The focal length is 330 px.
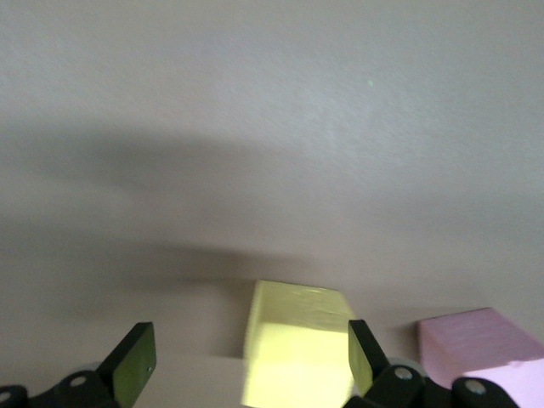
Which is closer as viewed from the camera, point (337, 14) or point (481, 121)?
point (337, 14)

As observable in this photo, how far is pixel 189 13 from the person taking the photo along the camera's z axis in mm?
201

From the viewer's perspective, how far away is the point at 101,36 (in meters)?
0.200

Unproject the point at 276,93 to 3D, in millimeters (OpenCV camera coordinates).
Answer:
(2, -73, 214)

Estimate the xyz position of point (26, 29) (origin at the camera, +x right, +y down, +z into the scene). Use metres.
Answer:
(-0.149, -0.106, 0.196)

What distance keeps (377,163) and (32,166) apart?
0.231 meters

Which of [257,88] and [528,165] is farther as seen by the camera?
[528,165]

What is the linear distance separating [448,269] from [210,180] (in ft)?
0.623

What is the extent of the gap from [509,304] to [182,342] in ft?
0.847

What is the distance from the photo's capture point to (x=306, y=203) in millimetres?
232

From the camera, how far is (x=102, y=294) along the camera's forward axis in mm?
235

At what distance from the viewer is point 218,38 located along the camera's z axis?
205 millimetres

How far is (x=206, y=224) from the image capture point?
23.0cm

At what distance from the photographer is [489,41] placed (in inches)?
8.53

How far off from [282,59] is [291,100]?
2.6 cm

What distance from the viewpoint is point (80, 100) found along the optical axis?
0.207 meters

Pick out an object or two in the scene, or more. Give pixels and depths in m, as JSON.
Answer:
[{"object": "loose yellow block", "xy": [298, 339], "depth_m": 0.185}]
